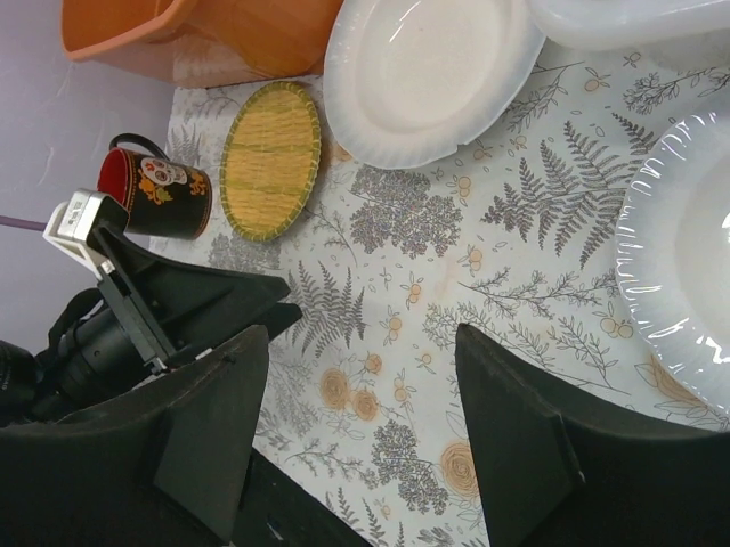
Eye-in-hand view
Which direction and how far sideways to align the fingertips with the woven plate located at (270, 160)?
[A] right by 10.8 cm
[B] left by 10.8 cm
B
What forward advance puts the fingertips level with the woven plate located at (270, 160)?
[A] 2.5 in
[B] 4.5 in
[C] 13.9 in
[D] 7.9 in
C
